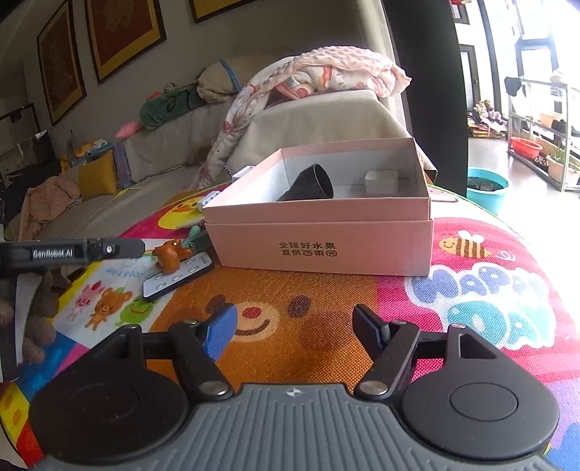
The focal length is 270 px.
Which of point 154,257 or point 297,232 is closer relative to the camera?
point 297,232

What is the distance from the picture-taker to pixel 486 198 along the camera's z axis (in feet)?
3.38

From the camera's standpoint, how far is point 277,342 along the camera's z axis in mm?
180

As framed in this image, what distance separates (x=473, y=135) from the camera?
2.33m

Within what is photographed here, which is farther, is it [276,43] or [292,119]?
[276,43]

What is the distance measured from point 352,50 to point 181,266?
0.52 metres

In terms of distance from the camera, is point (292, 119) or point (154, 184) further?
point (154, 184)

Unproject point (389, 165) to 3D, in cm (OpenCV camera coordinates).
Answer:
(13.0, -10.7, 34.0)

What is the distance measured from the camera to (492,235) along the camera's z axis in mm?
222

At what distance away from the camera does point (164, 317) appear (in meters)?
0.23

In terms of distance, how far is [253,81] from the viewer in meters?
0.56

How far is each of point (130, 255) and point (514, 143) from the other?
2781 millimetres

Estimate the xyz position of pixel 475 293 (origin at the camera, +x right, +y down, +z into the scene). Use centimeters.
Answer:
(13.7, 3.7, 16.8)

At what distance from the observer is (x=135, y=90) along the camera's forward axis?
1.29 m

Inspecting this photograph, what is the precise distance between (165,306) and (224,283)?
0.212ft

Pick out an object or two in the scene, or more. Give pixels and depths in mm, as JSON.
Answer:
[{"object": "pink box", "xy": [326, 246], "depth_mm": 214}, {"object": "white adapter", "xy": [381, 180], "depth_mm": 327}, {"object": "black cylinder", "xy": [308, 183], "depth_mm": 325}]

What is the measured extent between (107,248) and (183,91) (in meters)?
1.20

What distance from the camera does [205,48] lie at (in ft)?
3.61
